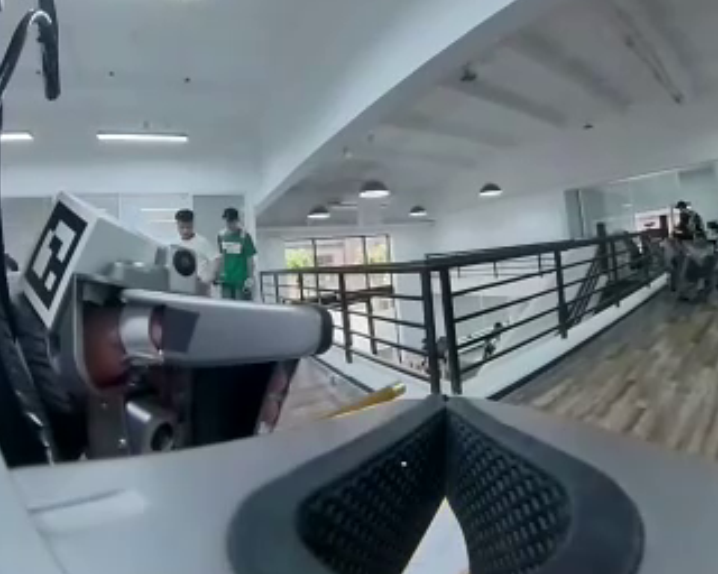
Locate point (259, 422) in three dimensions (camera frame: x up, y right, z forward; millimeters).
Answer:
(-84, -64, 214)

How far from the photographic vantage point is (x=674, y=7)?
1.72 m

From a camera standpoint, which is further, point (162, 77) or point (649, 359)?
point (162, 77)

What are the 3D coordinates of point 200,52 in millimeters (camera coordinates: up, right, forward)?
(2666, -2055, 3464)

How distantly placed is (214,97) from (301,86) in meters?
1.81

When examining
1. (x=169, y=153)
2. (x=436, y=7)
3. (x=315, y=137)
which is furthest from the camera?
(x=169, y=153)

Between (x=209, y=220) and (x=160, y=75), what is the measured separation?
2395 mm

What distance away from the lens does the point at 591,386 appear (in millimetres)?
1942

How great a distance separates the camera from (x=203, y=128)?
5.21 m

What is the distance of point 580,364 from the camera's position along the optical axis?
2.35 meters

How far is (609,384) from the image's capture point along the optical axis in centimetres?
189.6

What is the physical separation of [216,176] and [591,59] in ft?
19.60

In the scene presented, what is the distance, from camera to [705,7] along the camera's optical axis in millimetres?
1517

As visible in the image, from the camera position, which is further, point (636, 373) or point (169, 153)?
point (169, 153)

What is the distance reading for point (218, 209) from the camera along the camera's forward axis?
5632 mm

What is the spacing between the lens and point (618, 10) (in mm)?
2058

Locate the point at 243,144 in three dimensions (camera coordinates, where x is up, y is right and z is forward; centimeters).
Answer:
(233.0, -204.7, 550.0)

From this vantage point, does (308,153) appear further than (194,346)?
Yes

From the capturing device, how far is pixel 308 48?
3427mm

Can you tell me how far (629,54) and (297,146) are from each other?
176.42 inches

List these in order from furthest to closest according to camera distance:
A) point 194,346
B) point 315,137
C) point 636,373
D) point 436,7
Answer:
point 315,137
point 636,373
point 436,7
point 194,346

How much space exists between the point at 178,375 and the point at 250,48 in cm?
446.0

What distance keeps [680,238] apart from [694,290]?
799 millimetres
